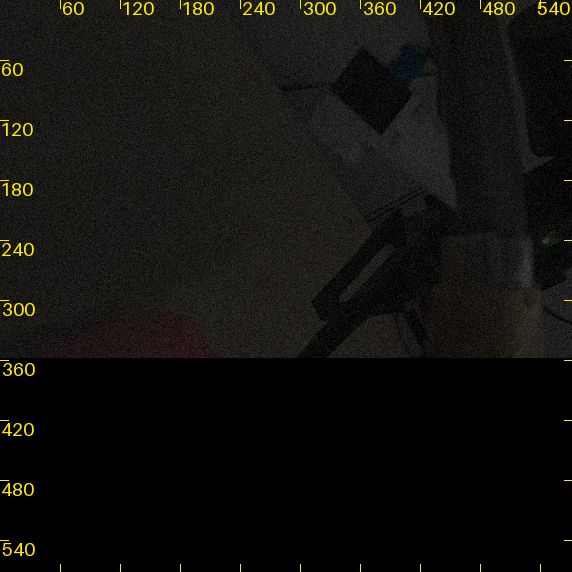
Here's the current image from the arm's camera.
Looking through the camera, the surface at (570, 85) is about 7 in away.
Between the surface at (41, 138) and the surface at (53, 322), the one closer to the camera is the surface at (53, 322).
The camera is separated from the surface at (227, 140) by 23 in.
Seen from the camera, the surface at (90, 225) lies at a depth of 16 in.
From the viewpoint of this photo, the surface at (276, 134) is 26 in away.
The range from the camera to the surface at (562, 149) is 8 in.
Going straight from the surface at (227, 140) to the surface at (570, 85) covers 17 in.
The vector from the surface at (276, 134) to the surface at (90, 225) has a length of 11 in.
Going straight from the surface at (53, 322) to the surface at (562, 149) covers 12 in.
